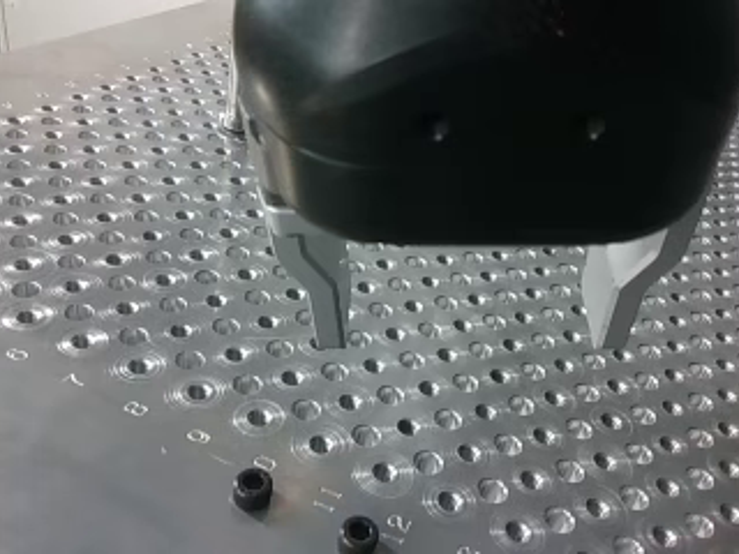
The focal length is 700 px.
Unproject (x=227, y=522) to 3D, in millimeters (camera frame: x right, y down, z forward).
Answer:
(-35, 61, 176)

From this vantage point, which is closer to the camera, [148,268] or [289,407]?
[289,407]

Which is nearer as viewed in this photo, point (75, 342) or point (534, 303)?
point (75, 342)

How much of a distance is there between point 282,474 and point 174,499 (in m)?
0.03

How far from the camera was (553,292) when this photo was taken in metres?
0.29

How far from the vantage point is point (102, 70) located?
0.39 meters

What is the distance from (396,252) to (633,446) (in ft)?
0.40

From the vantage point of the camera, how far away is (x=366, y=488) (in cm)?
19.2

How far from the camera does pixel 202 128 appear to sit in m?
0.36

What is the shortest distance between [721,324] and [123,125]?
0.29 meters

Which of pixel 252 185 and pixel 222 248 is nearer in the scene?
pixel 222 248

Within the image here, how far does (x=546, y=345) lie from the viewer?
26.3 centimetres

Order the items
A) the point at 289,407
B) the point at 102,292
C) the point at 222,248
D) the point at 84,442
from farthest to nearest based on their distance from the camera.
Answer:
the point at 222,248 → the point at 102,292 → the point at 289,407 → the point at 84,442

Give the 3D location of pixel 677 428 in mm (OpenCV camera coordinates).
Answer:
(106, 52, 235)

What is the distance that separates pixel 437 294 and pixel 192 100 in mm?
190

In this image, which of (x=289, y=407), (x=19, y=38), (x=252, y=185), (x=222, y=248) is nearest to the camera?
(x=289, y=407)

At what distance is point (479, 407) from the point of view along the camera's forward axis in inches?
8.96

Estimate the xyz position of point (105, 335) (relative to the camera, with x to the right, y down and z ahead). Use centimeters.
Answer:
(-8.2, 1.8, 22.4)

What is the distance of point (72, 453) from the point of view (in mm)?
186

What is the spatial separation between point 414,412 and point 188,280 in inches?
3.74

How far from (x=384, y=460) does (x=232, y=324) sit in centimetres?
7.4

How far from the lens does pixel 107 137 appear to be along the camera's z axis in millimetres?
332

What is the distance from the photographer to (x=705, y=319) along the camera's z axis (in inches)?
11.73
